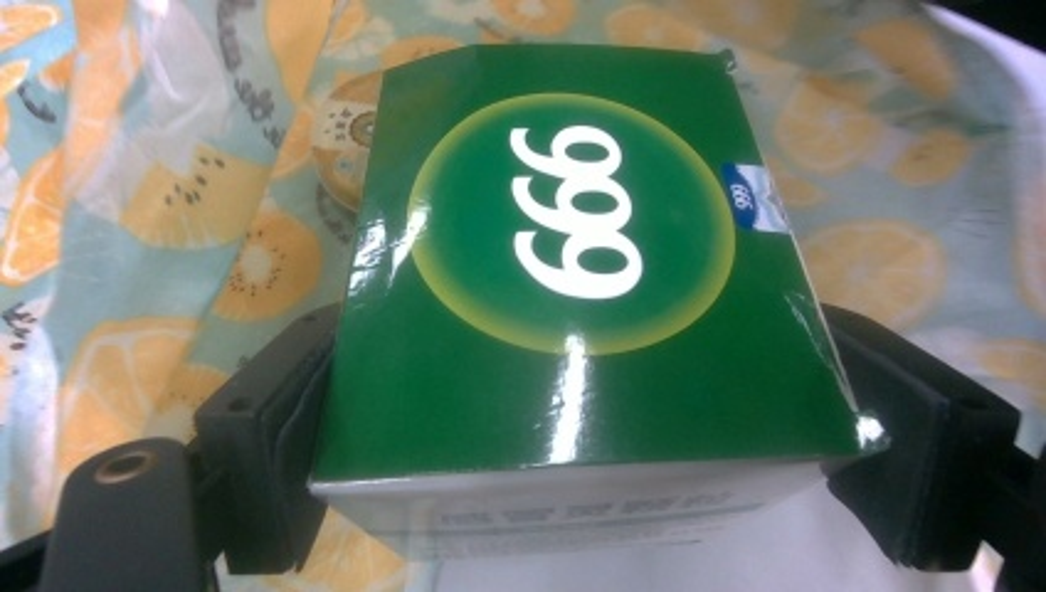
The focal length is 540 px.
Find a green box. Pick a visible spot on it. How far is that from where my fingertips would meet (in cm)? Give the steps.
Where the fingertips would meet: at (569, 331), depth: about 11.4 cm
Green box: at (590, 398), depth: about 6.4 cm
Forward = object depth - fingertip depth = 6.4 - 11.4 = -5.0 cm
Right of the fingertips: about -0.2 cm
Down from the fingertips: about 0.5 cm
Total distance = sqrt(forward^2 + right^2 + down^2) = sqrt((-5.0)^2 + (-0.2)^2 + 0.5^2) = 5.0 cm
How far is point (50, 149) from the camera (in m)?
0.207
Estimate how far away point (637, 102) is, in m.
0.088
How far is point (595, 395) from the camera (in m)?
0.064
